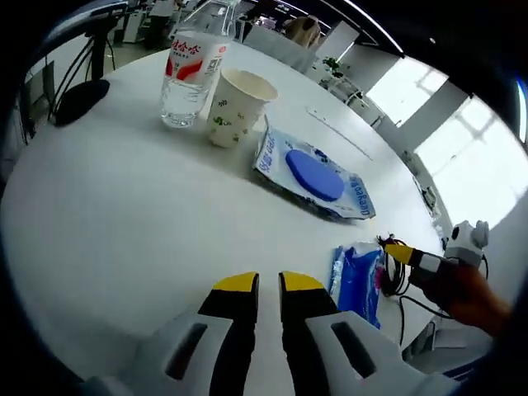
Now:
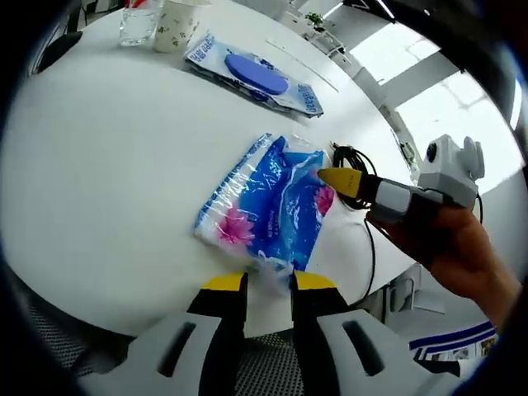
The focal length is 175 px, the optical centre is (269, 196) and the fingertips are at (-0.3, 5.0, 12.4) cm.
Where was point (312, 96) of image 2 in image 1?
[365, 194]
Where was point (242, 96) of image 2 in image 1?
[310, 212]
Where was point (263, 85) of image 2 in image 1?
[326, 193]
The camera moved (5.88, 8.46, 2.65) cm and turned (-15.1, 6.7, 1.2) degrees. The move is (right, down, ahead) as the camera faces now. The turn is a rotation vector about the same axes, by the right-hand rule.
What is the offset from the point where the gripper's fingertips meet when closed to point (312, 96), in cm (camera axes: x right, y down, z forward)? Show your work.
Match in image 1: (365, 194)
Lens distortion: too large to triangulate
Depth by eye: about 24.2 cm
Right of the camera: about 6.9 cm
Down from the camera: about -16.2 cm
Offset = (right, down, depth) - fingertips = (6.9, -16.2, 24.2) - (-0.3, 5.0, 12.4) = (7.2, -21.2, 11.8) cm
If I closed now, would that point be between the fingertips? no
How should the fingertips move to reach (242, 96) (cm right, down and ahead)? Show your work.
Match in image 1: (310, 212)
Lens distortion: too large to triangulate
Depth by eye: about 18.7 cm
Right of the camera: about -3.3 cm
Down from the camera: about -12.3 cm
Offset = (right, down, depth) - fingertips = (-3.3, -12.3, 18.7) - (-0.3, 5.0, 12.4) = (-3.0, -17.3, 6.3) cm
If I closed now, would that point be between the fingertips? no
